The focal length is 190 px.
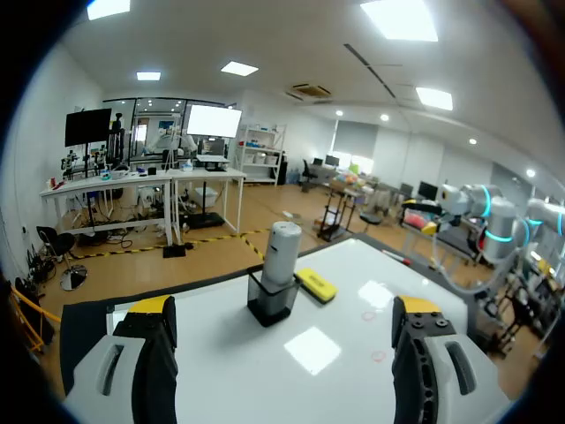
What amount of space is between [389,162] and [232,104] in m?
4.601

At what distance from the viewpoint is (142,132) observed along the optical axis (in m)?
3.793

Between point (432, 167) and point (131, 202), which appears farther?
point (432, 167)

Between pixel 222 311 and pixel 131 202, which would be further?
pixel 131 202

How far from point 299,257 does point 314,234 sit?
6.917ft

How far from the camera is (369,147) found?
460.5cm

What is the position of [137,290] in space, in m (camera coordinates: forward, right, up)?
(1.037, -1.174, -0.565)

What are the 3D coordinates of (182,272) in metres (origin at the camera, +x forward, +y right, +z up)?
(1.394, -0.905, -0.470)

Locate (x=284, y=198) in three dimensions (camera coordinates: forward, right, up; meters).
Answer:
(4.103, -0.047, 0.437)

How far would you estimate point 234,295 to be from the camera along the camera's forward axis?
14.93 inches

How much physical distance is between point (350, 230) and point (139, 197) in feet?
11.992

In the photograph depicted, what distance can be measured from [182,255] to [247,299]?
1.575 m

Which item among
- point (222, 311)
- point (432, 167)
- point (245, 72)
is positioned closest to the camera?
point (222, 311)

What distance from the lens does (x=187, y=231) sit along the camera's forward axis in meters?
2.028

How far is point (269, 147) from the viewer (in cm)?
474.6

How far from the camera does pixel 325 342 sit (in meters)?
0.301

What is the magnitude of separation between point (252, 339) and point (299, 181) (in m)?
5.707

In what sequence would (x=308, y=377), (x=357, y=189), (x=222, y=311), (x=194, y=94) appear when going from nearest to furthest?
1. (x=308, y=377)
2. (x=222, y=311)
3. (x=357, y=189)
4. (x=194, y=94)

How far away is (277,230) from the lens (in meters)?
0.273

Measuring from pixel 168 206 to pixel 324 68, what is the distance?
304.0 cm

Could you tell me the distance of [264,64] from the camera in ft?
8.008

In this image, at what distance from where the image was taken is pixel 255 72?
2.877m

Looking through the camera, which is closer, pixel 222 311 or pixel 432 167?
pixel 222 311
